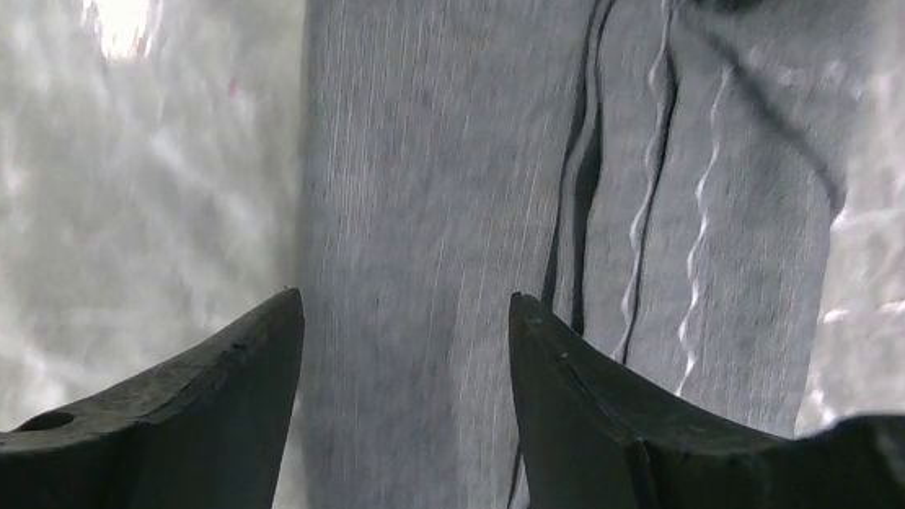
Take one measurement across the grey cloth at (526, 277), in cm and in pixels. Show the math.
Actual span ≈ 16.4 cm
Edge pixels: (301, 261), (817, 298)
Span in pixels = √((817 − 301)² + (298 − 261)²) = 517 px
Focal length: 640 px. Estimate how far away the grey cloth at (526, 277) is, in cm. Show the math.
Depth = focal length × actual span / span in pixels = 640 × 16.4 / 517 = 20.3 cm
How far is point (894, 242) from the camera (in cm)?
22.8
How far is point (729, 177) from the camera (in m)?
0.20
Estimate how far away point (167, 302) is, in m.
0.18
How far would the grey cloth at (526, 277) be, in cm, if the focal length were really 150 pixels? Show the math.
Depth = focal length × actual span / span in pixels = 150 × 16.4 / 517 = 4.8 cm
